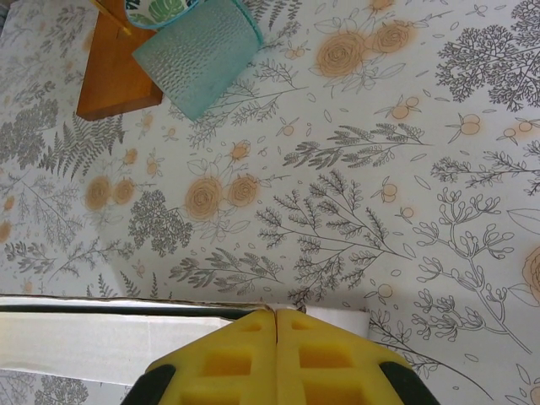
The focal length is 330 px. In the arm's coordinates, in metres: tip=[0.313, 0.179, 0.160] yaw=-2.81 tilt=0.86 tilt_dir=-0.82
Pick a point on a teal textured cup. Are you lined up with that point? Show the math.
Teal textured cup: pixel (198, 56)
Going straight down, the gripper lands at: (369, 317)
Error right in the picture ≈ -0.103 m
Error up in the picture ≈ 0.205 m
Picture right, in the arm's axes = (cos(yaw), sin(yaw)) = (cos(-2.81), sin(-2.81)) = (-0.946, -0.326)
Picture up, in the arm's axes = (-sin(yaw), cos(yaw)) = (0.326, -0.946)
Move = error right * picture right + error up * picture up = -0.103 * (-0.946, -0.326) + 0.205 * (0.326, -0.946) = (0.164, -0.160) m
Goal = tip + move = (0.313, 0.179) + (0.164, -0.160) = (0.477, 0.019) m
Distance to move = sqrt(0.164^2 + (-0.160)^2) = 0.229 m
Lined up (within 0.02 m)? 0.229 >= 0.02, so no
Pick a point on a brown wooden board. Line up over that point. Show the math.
Brown wooden board: pixel (114, 76)
Going straight down, the gripper lands at: (369, 317)
Error right in the picture ≈ -0.255 m
Error up in the picture ≈ 0.269 m
Picture right, in the arm's axes = (cos(yaw), sin(yaw)) = (cos(-2.81), sin(-2.81)) = (-0.946, -0.326)
Picture up, in the arm's axes = (-sin(yaw), cos(yaw)) = (0.326, -0.946)
Move = error right * picture right + error up * picture up = -0.255 * (-0.946, -0.326) + 0.269 * (0.326, -0.946) = (0.329, -0.171) m
Goal = tip + move = (0.313, 0.179) + (0.329, -0.171) = (0.642, 0.008) m
Distance to move = sqrt(0.329^2 + (-0.171)^2) = 0.371 m
Lined up before the move (within 0.02 m)? 0.371 >= 0.02, so no
